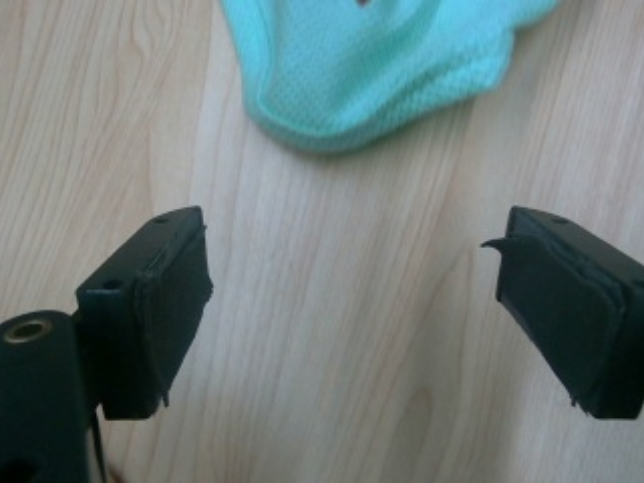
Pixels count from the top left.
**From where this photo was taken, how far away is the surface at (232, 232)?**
6.6 in

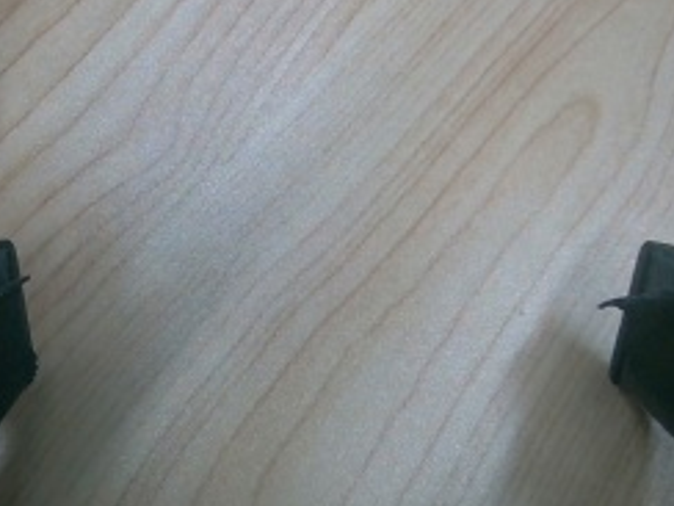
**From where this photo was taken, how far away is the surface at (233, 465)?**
3.6 in

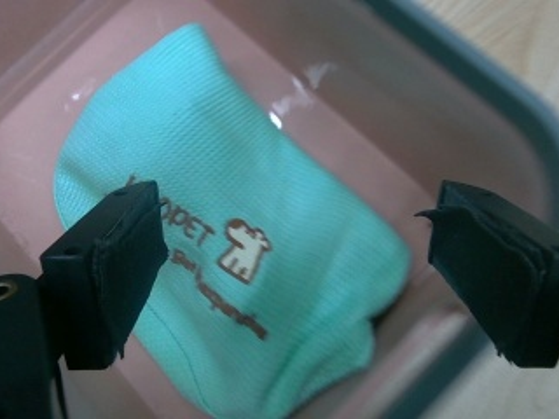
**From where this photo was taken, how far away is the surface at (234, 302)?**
6.6 in

